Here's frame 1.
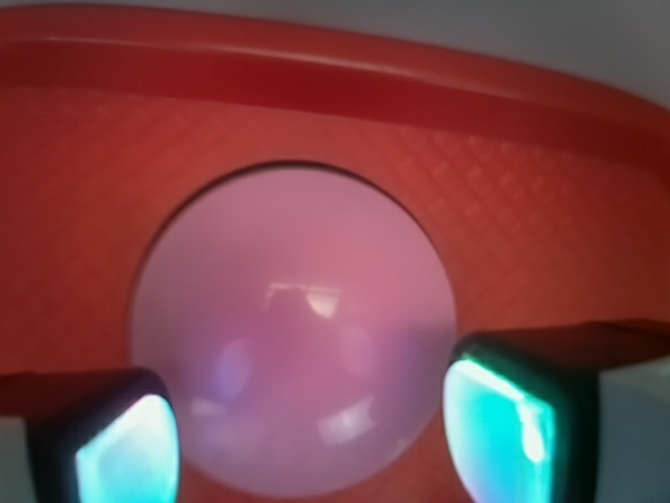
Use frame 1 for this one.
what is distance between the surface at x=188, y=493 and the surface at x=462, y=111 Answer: 14.5 cm.
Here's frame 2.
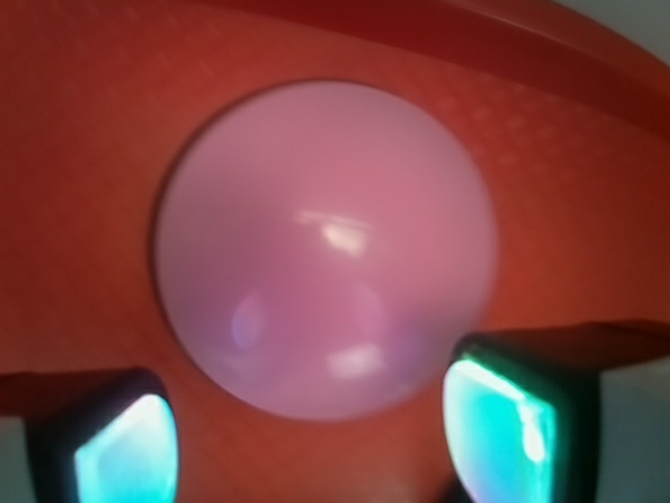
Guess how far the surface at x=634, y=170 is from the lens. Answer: 12.5 cm.
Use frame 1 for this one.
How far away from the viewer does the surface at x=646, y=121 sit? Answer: 12.3 cm.
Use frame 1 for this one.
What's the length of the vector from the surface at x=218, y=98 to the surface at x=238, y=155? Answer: 1.9 cm.
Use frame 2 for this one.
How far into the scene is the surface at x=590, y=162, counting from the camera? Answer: 12.2 cm.
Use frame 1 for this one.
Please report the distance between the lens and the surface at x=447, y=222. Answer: 11.9 cm.
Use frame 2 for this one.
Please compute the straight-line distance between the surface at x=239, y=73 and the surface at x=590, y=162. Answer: 11.6 cm.
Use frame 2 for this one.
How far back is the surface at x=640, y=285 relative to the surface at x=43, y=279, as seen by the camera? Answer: 3.4 cm.
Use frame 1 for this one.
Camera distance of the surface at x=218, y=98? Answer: 10.9 cm.
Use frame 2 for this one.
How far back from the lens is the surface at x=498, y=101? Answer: 11.4 cm.
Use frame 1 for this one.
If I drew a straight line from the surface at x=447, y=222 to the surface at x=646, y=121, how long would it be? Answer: 8.3 cm.
